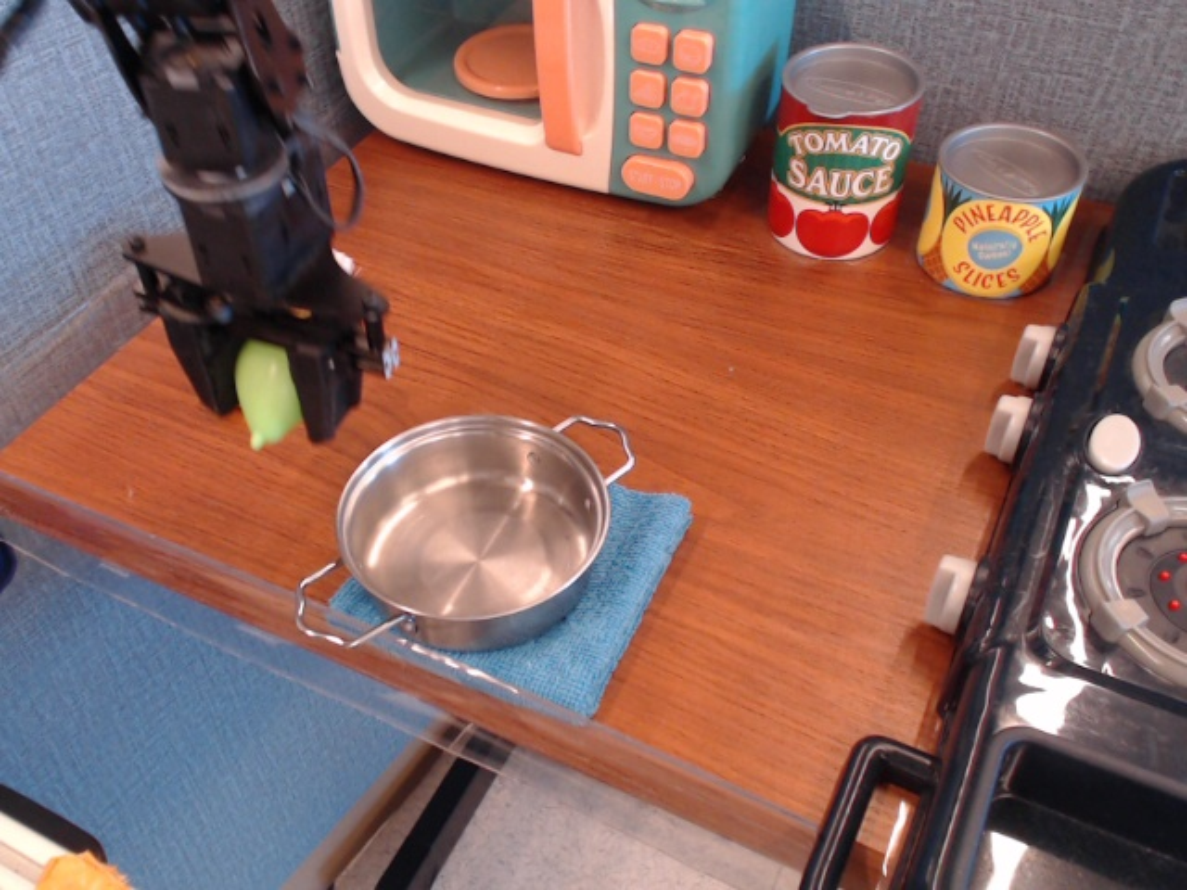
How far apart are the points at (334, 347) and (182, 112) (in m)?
0.091
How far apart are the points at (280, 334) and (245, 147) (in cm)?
7.7
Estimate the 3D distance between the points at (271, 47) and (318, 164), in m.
0.053
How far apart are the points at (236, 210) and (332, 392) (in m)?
0.073
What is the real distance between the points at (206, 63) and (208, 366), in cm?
12.2
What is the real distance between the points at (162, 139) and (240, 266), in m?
0.047
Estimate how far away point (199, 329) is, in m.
0.403
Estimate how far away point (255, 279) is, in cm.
37.5
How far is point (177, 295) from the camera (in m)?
0.403
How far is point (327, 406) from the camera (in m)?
0.404
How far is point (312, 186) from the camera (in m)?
0.387
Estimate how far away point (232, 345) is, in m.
0.428
